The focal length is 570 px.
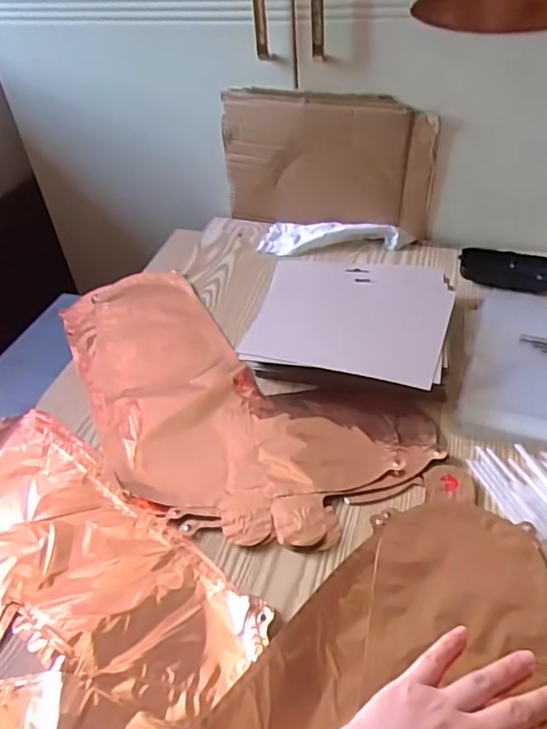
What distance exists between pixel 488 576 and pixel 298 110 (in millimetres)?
578

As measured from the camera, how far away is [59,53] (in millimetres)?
953

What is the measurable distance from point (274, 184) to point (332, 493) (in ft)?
1.62

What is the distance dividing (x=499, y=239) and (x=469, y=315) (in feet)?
0.56

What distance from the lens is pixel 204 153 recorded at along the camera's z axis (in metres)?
1.16

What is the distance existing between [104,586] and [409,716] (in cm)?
23.4

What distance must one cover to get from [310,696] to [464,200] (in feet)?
2.01

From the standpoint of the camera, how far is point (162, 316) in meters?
0.69

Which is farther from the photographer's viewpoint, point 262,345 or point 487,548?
point 262,345

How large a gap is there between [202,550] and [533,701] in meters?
0.24

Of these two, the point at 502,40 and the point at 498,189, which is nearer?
the point at 502,40

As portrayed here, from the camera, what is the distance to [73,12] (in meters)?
0.94

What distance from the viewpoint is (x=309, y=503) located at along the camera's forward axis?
1.535 feet

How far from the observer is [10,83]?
3.015 feet

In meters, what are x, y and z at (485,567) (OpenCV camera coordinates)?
(0.157, 0.151, 0.423)

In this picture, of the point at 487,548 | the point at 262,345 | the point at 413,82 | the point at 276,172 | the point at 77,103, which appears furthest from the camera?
the point at 77,103

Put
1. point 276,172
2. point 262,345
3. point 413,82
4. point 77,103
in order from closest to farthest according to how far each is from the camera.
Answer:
point 262,345, point 413,82, point 276,172, point 77,103

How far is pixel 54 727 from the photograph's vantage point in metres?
0.36

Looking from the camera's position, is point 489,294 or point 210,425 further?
point 489,294

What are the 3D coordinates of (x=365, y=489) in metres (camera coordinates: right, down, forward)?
(0.078, 0.106, 0.482)

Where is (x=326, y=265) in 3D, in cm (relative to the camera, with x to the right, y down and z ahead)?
(6.4, -11.9, 68.4)

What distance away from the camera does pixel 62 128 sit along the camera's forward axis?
1.01 metres

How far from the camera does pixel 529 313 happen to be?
25.06 inches
